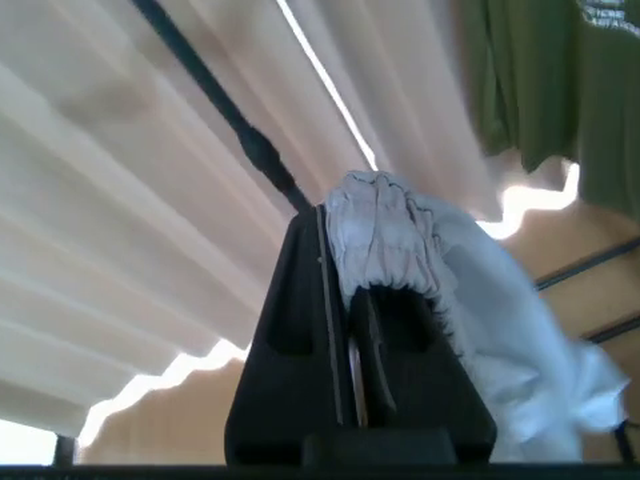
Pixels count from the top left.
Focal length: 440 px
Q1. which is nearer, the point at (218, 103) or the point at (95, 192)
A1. the point at (218, 103)

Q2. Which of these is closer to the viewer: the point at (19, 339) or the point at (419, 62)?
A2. the point at (419, 62)

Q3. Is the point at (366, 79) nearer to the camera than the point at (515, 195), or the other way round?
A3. the point at (366, 79)

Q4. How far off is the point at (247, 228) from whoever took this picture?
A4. ~101.5 cm

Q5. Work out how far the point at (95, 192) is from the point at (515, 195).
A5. ~98.8 cm

